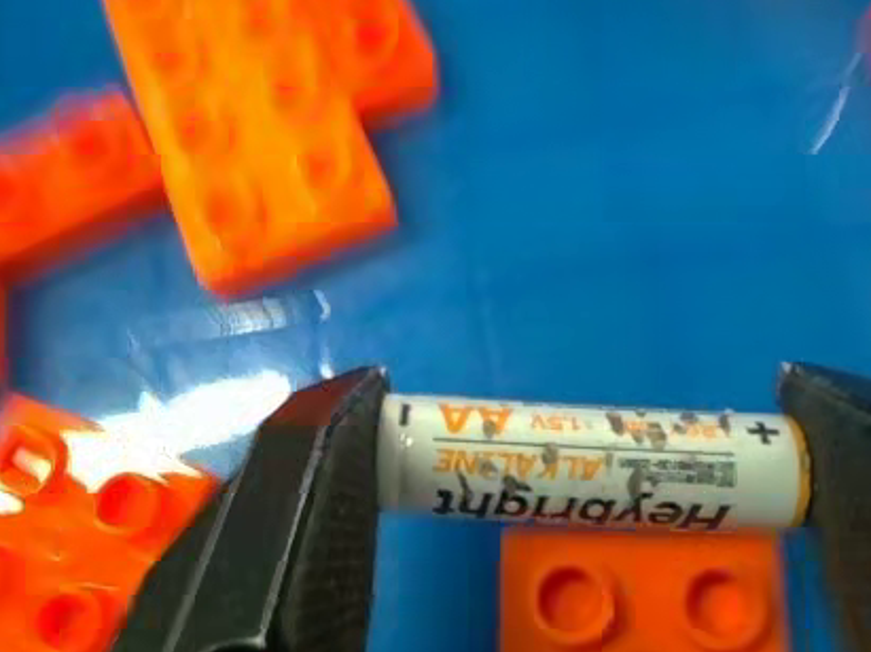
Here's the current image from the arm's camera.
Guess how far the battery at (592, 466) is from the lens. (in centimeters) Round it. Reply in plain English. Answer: The estimated depth of the battery at (592, 466) from the camera is 9 centimeters.
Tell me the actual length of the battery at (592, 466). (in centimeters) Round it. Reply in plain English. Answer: The length of the battery at (592, 466) is about 5 centimeters.
